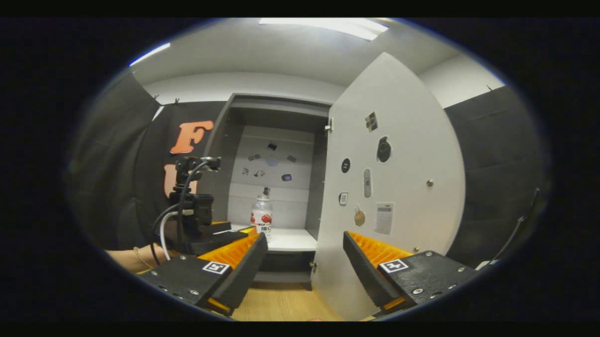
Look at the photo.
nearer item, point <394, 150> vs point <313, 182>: point <394, 150>
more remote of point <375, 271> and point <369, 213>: point <369, 213>
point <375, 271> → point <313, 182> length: 25.4 in
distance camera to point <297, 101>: 22.8 in
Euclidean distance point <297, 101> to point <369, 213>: 21.0 in
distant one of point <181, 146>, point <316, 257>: point <181, 146>
